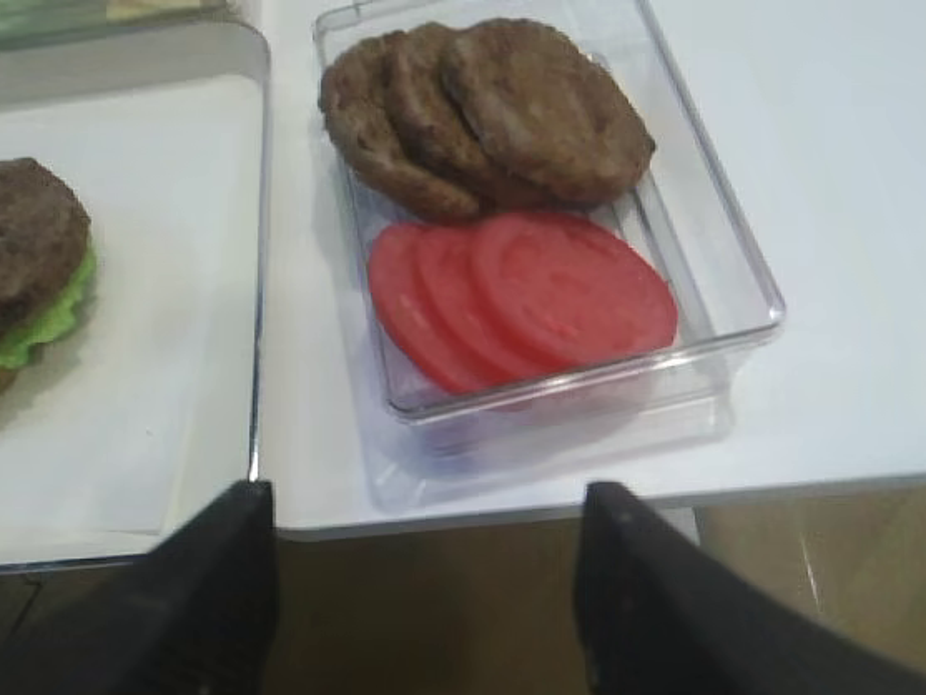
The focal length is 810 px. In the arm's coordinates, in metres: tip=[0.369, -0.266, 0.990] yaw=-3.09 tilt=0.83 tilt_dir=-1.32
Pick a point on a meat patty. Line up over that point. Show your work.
Meat patty: at (546, 108)
Spot straight below the gripper: (528, 655)
Offset right in the image ≈ 0.021 m
Offset up in the image ≈ 0.193 m
Image right, in the arm's axes = (cos(yaw), sin(yaw)) = (cos(-3.09), sin(-3.09)) = (-0.999, -0.052)
Image up, in the arm's axes = (-sin(yaw), cos(yaw)) = (0.052, -0.999)
Move = offset right * image right + offset up * image up = 0.021 * (-0.999, -0.052) + 0.193 * (0.052, -0.999) = (-0.011, -0.194) m
Target = tip + move = (0.369, -0.266) + (-0.011, -0.194) = (0.358, -0.460) m
Length of the move = sqrt((-0.011)^2 + (-0.194)^2) = 0.194 m
Lined up already (within 0.02 m)? 0.194 >= 0.02, so no
